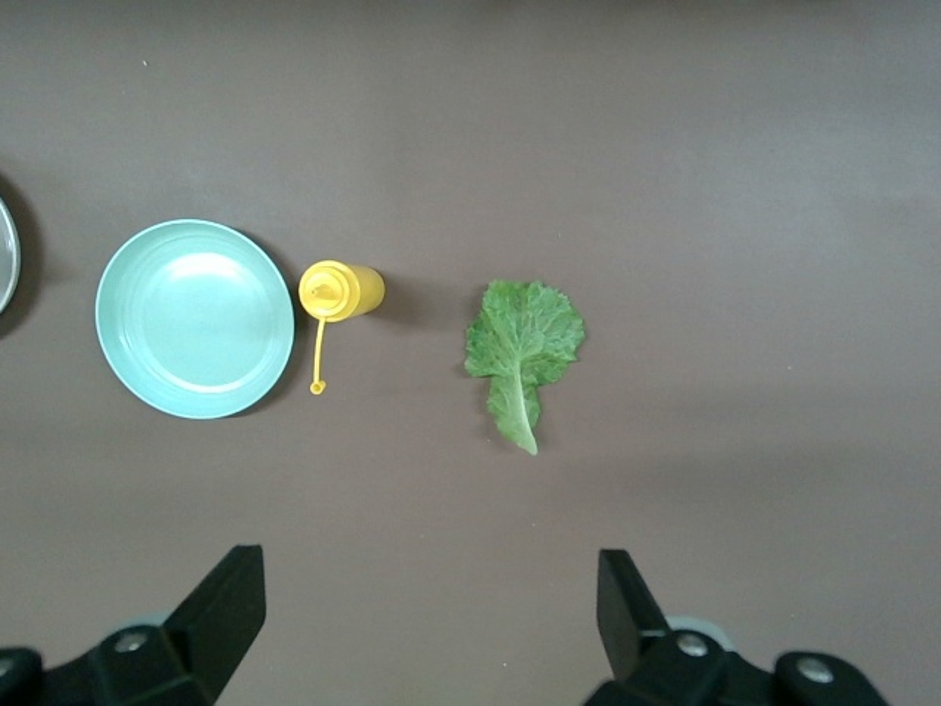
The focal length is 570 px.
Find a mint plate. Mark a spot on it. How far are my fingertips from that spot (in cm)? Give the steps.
Where the fingertips would meet: at (436, 562), depth ≈ 16.4 cm
Mint plate: at (194, 316), depth ≈ 57.8 cm
Ahead = object depth − fingertip depth = 57.8 − 16.4 = 41.4 cm
Right of the fingertips ≈ -27.4 cm
Down from the fingertips ≈ -9.9 cm
Straight-line distance = √(ahead² + right² + down²) = √(41.4² + (-27.4)² + (-9.9)²) = 50.6 cm
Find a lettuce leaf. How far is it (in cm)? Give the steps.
Position in the image: (521, 346)
Opposite edges: (492, 416), (546, 285)
Span in the image = √((546 − 492)² + (416 − 285)²) = 142 px
Real span ≈ 14.2 cm
Depth = focal length × real span ÷ span in the image = 570 × 14.2 ÷ 142 = 57.0 cm
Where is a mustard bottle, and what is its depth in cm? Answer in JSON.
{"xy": [341, 293], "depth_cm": 43.1}
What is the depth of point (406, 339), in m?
0.587
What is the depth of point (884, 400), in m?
0.592
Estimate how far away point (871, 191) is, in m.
0.562
